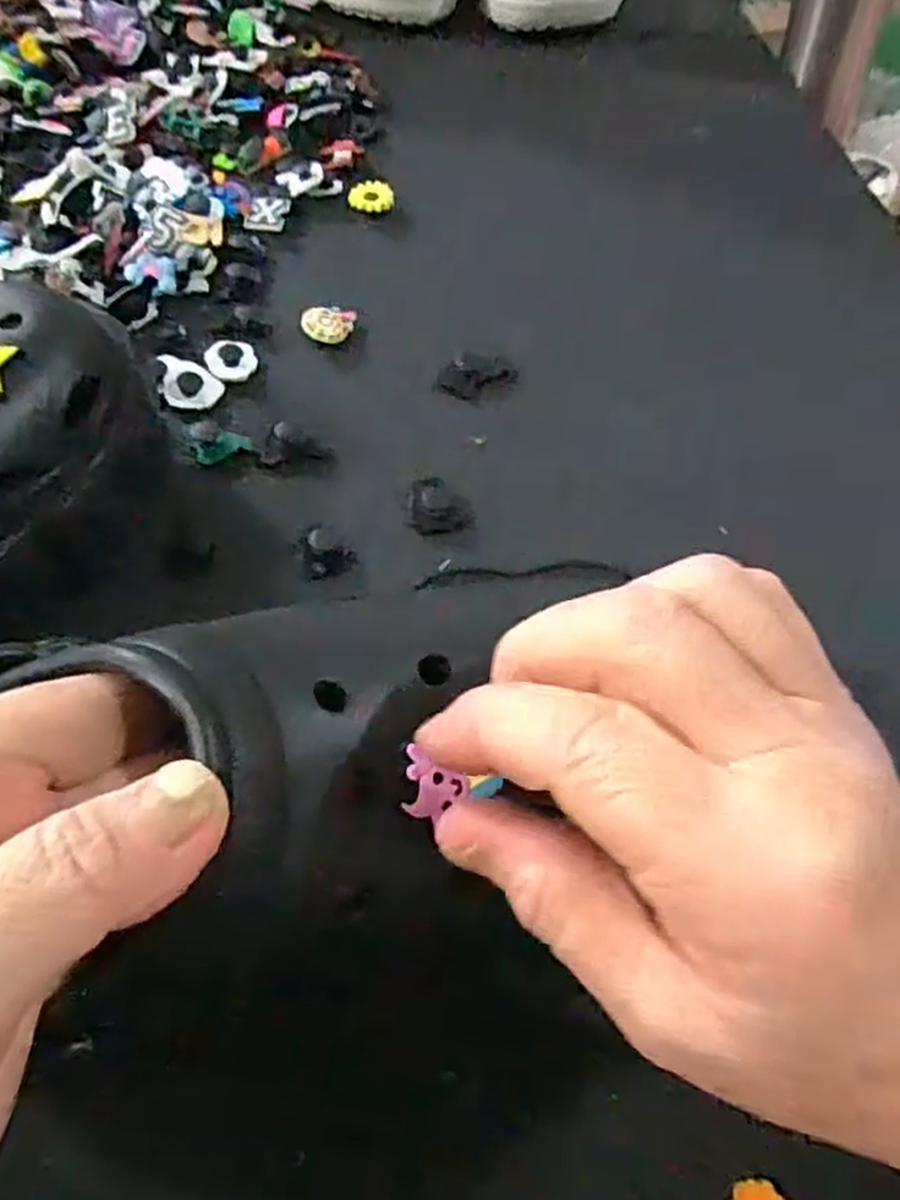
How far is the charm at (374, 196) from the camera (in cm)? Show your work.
Edges: (346, 198), (395, 198)
Actual size ≈ 2.7 cm
Size in pixels = 395 - 346 = 49 px
Focal length ≈ 830 px
Depth = focal length × actual size / size in pixels = 830 × 2.7 / 49 = 45.7 cm
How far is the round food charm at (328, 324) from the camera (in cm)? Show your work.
Edges: (299, 325), (356, 325)
Actual size ≈ 2.8 cm
Size in pixels = 356 - 299 = 57 px
Depth = focal length × actual size / size in pixels = 830 × 2.8 / 57 = 40.8 cm
